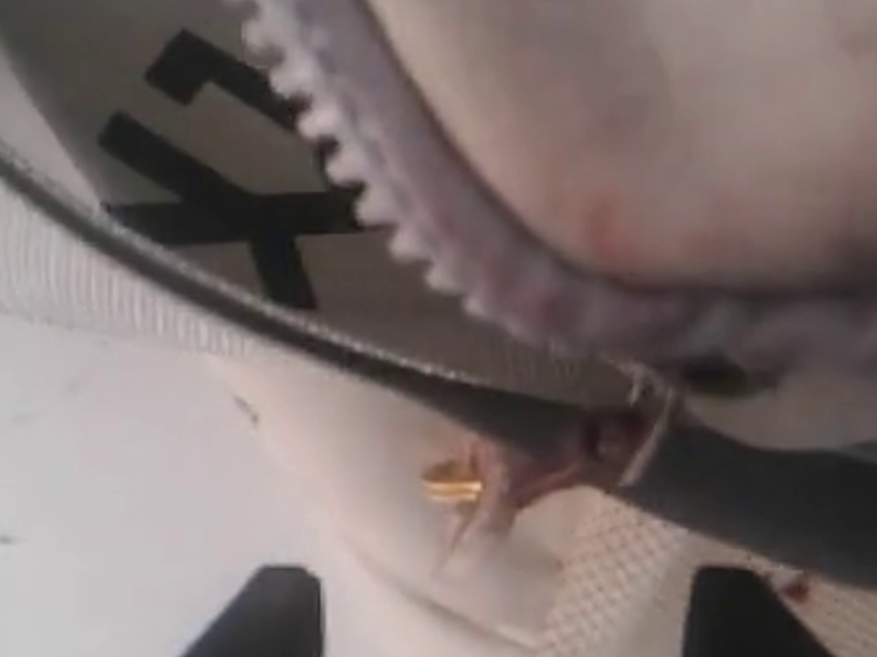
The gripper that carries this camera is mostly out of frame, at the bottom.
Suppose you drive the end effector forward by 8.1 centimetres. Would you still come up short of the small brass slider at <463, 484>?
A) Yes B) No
B
